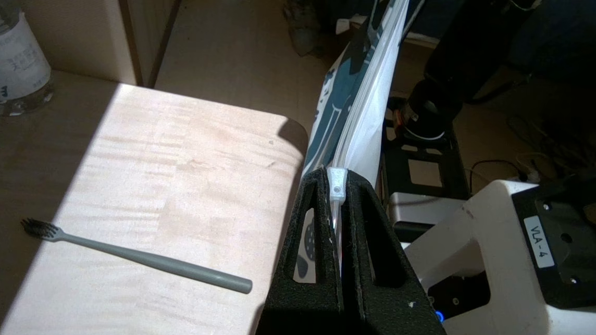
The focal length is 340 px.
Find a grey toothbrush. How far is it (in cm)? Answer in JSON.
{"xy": [137, 255], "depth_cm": 26.9}
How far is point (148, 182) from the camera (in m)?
0.31
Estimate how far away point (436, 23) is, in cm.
124.1
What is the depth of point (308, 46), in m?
1.62
